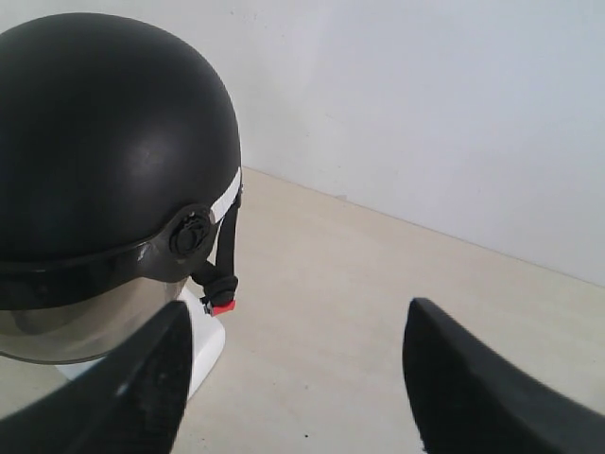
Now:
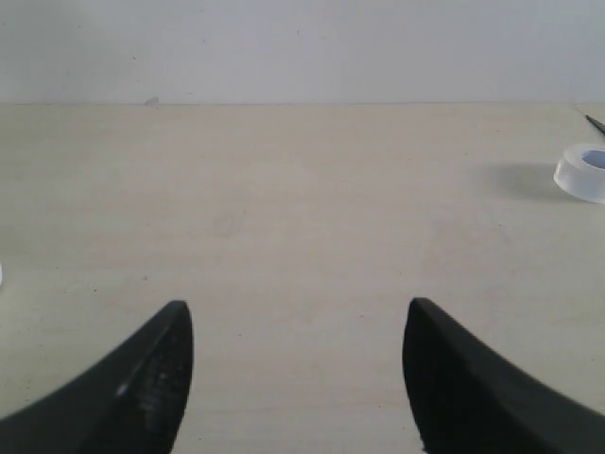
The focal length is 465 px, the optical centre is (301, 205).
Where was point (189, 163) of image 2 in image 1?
[356, 279]
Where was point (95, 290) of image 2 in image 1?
[274, 383]
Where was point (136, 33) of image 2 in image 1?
[347, 153]
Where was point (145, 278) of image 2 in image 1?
[306, 387]
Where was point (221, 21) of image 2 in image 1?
[416, 166]
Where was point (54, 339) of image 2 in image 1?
[245, 414]
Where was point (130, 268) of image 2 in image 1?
[298, 373]
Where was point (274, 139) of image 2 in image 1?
[428, 276]
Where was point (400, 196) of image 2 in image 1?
hidden
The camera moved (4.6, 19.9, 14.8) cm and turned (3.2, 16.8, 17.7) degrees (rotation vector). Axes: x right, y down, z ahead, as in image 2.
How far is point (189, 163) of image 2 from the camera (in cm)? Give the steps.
Same point in image 1: (356, 279)
Lens distortion: small
Without the rotation = (356, 279) rotated by (-3.2, -16.8, -17.7) degrees = (245, 306)
Shift in y = 306 - 163 = 143 px
Pixels from centre = 306 - 205 = 101 px
Depth = (focal length × move down - pixels from centre × move ahead) / shift = (465 × 19.9 - 101 × 14.8) / 143 = (9253.5 - 1494.8) / 143 = 7758.7 / 143 = 54.3 cm
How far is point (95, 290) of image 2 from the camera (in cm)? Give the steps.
Same point in image 1: (274, 383)
Lens distortion: small
Without the rotation = (274, 383) rotated by (-3.2, -16.8, -17.7) degrees = (196, 444)
Shift in y = 444 - 290 = 154 px
Pixels from centre = 444 - 205 = 239 px
Depth = (focal length × move down - pixels from centre × move ahead) / shift = (465 × 19.9 - 239 × 14.8) / 154 = (9253.5 - 3537.2) / 154 = 5716.3 / 154 = 37.1 cm
